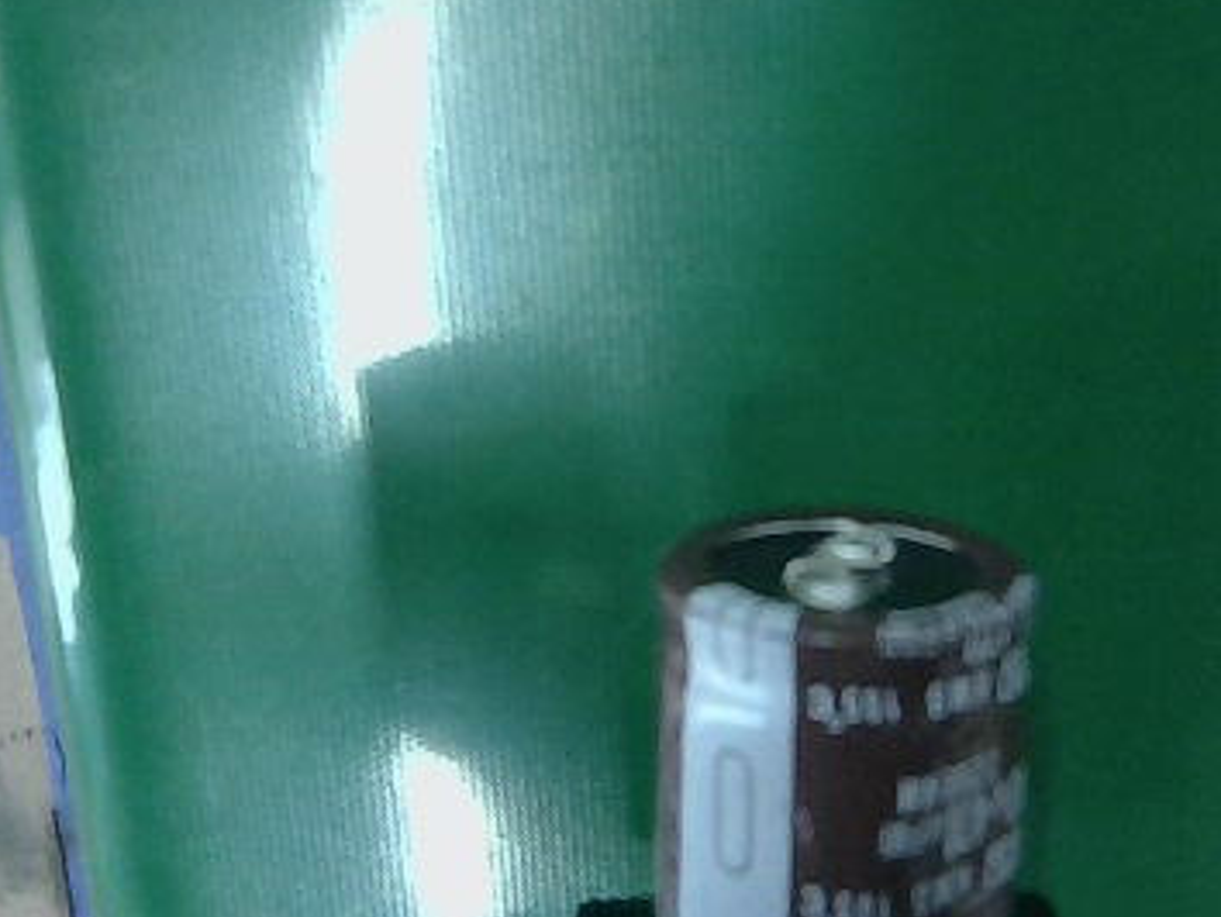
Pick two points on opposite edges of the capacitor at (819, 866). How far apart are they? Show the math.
True size: about 2.9 cm
Endpoints: (658, 863), (1020, 870)
Size in the image = sqrt((1020 - 658)^2 + (870 - 863)^2) = 362 px
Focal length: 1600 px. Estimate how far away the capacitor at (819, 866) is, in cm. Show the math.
Distance = focal length * true size / size in the image = 1600 * 2.9 / 362 = 12.8 cm
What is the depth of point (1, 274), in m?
0.158
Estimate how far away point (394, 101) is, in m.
0.151
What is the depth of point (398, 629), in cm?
16.9
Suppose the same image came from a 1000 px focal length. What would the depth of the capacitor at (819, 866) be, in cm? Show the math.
Distance = focal length * true size / size in the image = 1000 * 2.9 / 362 = 8.0 cm
